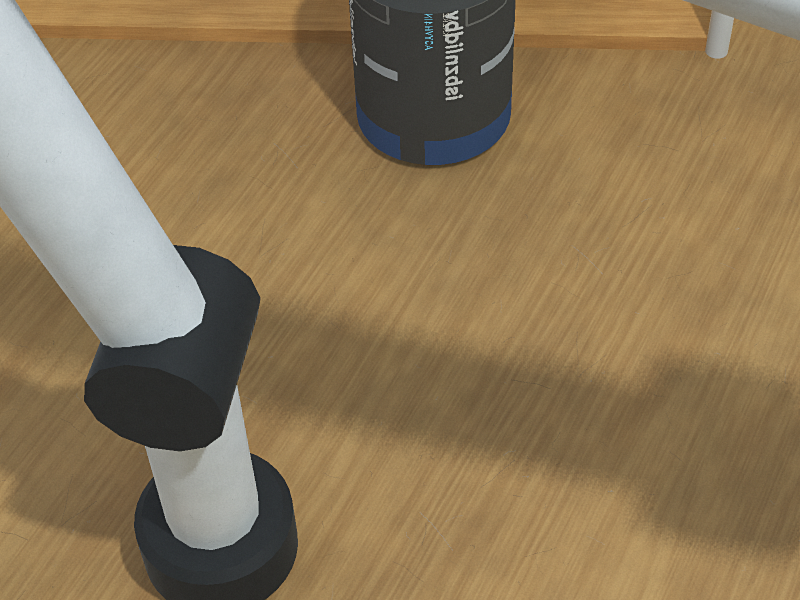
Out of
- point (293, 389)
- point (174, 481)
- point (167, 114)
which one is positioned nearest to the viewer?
point (174, 481)

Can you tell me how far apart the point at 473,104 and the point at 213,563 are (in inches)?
11.43

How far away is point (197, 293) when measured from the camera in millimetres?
534

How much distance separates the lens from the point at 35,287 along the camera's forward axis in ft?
2.528

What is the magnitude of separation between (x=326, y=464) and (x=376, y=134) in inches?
8.03

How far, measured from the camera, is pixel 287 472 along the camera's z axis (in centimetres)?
69.4

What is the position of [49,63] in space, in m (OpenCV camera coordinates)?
(-0.108, -0.073, 0.459)

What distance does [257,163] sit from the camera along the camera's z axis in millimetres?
824

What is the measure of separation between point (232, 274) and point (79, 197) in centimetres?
8.9

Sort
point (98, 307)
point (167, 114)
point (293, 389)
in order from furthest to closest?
point (167, 114) → point (293, 389) → point (98, 307)

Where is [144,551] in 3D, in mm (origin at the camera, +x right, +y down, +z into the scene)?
(-108, 107, 633)

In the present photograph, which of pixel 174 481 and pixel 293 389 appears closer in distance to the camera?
pixel 174 481

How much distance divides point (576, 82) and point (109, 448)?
0.344 metres

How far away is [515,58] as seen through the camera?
87.3cm

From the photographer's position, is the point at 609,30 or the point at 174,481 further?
the point at 609,30

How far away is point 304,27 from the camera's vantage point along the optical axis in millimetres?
881

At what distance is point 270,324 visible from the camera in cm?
75.0

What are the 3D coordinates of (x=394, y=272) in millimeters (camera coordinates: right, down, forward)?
(-3, -14, 770)

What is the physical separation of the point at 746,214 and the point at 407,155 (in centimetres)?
18.3

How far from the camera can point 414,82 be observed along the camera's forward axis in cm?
76.6

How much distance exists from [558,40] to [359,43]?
152mm

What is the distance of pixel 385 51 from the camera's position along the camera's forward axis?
0.758m
